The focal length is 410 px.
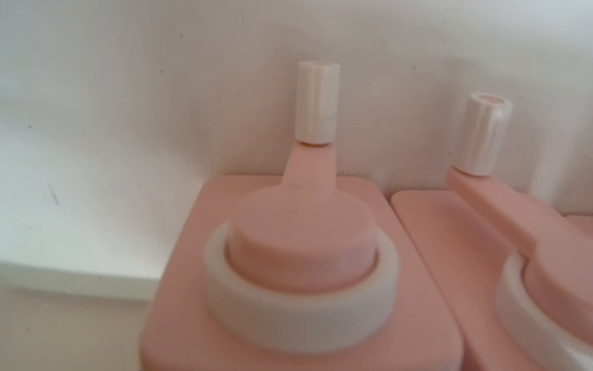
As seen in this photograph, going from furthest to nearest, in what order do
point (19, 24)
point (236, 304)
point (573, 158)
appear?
point (573, 158), point (19, 24), point (236, 304)

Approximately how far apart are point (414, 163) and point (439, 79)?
27mm

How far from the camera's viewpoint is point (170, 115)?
0.403 feet

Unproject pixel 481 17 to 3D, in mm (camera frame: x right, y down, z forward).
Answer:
(53, -46, 115)

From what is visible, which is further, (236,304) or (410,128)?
(410,128)

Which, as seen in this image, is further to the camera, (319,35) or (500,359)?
(319,35)

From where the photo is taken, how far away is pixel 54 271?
0.145 m

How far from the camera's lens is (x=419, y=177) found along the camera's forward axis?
0.449 feet

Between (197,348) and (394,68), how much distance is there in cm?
9.1

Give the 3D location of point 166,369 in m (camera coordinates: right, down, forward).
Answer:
(-0.020, 0.026, 0.063)

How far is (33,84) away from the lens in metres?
0.117

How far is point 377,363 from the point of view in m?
0.065

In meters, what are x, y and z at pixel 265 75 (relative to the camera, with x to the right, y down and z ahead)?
(-0.009, -0.030, 0.119)

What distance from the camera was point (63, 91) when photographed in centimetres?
11.8

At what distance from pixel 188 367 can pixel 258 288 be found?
0.015m

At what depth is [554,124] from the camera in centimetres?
13.1

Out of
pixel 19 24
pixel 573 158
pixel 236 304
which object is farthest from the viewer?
pixel 573 158

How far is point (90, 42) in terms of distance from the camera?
0.112m

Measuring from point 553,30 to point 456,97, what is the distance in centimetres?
3.2

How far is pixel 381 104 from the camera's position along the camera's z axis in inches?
4.92

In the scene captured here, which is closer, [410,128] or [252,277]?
[252,277]

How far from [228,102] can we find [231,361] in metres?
0.076

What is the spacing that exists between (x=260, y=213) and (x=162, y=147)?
0.210ft
